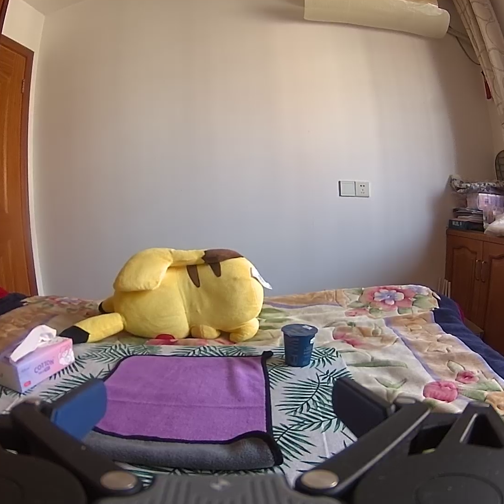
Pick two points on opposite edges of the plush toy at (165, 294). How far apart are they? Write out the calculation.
Actual size ≈ 21.4 cm
Opposite edges: (165, 248), (165, 334)
Size in pixels = 334 - 248 = 86 px
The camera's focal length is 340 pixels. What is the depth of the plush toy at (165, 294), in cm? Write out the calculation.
Depth = focal length * actual size / size in pixels = 340 * 21.4 / 86 = 84.6 cm
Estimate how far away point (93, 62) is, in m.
1.602
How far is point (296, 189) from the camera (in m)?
1.679
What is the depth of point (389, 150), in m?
1.553
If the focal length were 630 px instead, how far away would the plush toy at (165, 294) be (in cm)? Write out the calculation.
Depth = focal length * actual size / size in pixels = 630 * 21.4 / 86 = 156.8 cm
